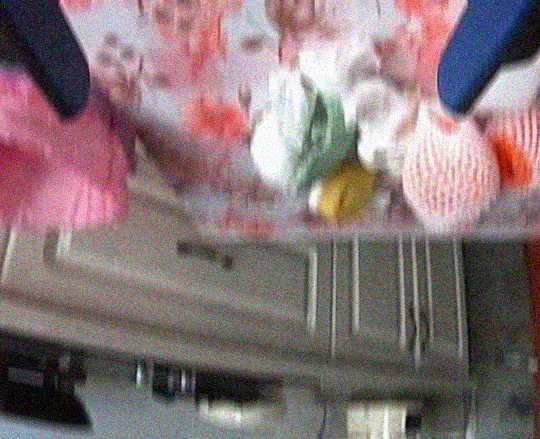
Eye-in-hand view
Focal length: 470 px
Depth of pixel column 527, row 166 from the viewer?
around 371 millimeters
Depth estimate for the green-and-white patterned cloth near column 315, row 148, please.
around 414 millimeters
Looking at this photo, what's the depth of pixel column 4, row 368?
around 770 millimeters
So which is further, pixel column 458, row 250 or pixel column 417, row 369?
pixel column 458, row 250
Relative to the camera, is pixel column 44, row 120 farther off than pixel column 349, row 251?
nope
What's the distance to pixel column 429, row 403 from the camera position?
around 1796 millimeters
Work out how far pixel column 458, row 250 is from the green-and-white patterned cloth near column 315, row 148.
around 1454 millimeters
